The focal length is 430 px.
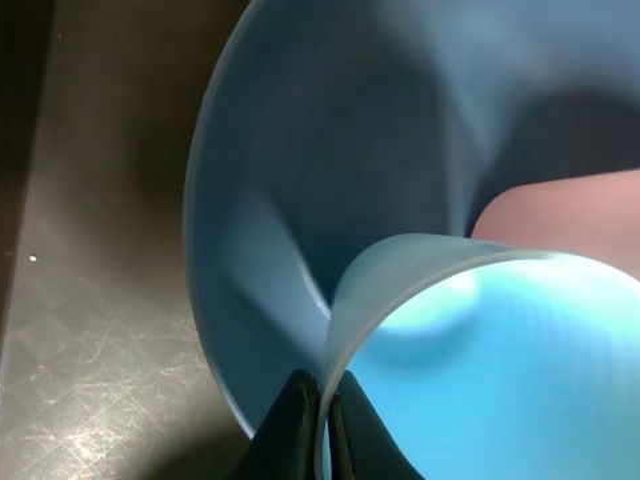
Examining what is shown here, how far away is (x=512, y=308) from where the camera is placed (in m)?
0.141

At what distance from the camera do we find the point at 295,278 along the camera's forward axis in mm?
156

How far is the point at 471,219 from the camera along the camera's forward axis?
184 mm

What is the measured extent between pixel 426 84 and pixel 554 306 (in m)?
0.095

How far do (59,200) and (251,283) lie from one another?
0.215 feet

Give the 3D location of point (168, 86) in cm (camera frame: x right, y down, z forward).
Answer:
(-5.0, -5.1, 14.3)

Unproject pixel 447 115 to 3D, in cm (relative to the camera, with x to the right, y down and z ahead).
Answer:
(5.2, -5.1, 17.6)

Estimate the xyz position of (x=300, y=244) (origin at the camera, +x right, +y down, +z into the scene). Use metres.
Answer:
(-0.007, 0.002, 0.158)

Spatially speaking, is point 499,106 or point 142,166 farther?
point 499,106

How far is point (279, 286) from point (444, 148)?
0.089m

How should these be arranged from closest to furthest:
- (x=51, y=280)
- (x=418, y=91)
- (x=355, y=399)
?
1. (x=355, y=399)
2. (x=51, y=280)
3. (x=418, y=91)

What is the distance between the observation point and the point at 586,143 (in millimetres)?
179

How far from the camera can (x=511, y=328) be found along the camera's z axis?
141mm

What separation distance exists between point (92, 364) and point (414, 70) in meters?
0.156

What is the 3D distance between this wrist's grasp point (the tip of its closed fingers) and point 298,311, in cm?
6.1

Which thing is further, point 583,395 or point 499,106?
point 499,106

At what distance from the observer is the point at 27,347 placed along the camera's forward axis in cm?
13.5

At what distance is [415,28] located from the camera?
15.8 cm

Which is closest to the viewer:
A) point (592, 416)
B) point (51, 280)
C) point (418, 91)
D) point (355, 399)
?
point (355, 399)

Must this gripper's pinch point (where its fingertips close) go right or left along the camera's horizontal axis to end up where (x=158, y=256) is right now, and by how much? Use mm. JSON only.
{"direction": "left", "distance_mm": 54}

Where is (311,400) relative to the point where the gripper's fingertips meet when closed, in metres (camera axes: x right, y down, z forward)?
(0.000, -0.004, -0.016)

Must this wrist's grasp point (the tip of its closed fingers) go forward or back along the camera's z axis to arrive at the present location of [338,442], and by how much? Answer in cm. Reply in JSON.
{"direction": "back", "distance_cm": 2.9}

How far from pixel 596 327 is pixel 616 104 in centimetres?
10.4

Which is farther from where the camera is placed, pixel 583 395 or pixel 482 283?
pixel 482 283

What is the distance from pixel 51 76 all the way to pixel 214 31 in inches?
2.08

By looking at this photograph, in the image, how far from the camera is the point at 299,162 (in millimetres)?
152

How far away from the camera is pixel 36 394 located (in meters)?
0.138
